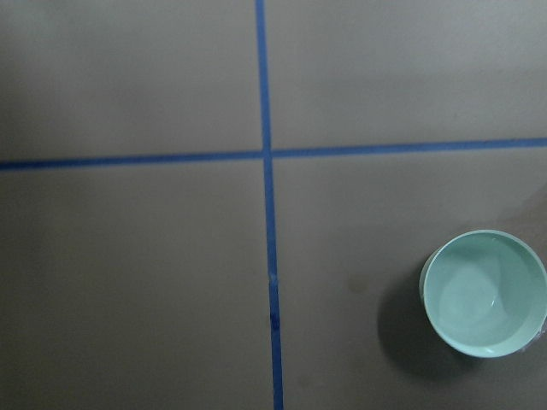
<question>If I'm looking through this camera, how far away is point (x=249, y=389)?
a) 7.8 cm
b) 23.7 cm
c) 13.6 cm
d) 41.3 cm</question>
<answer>d)</answer>
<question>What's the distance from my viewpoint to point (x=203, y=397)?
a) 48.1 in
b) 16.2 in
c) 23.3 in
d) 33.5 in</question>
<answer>b)</answer>
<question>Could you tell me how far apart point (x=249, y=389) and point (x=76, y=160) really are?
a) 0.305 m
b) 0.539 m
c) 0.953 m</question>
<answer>a)</answer>
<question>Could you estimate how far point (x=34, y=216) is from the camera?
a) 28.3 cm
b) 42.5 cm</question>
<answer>b)</answer>
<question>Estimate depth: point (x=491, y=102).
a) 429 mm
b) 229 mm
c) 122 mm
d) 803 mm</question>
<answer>a)</answer>
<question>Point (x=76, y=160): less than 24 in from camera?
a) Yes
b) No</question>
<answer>a)</answer>
